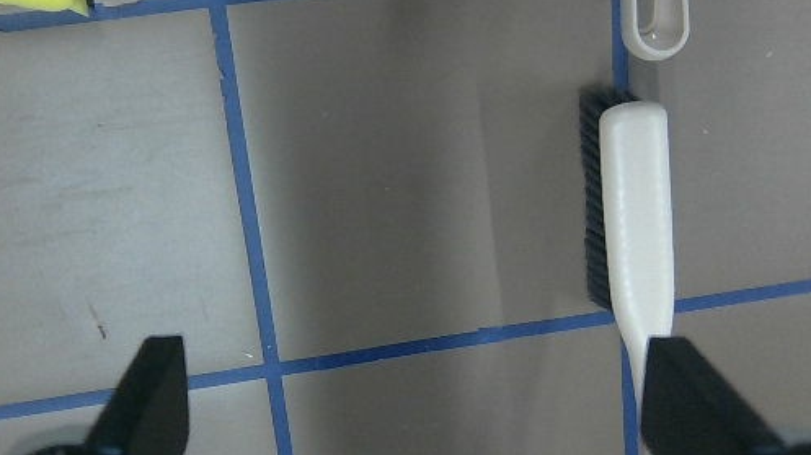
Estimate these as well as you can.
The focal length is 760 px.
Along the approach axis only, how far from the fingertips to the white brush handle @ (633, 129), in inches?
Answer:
11.0 inches
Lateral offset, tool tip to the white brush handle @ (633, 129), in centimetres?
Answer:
Right by 13.6 centimetres
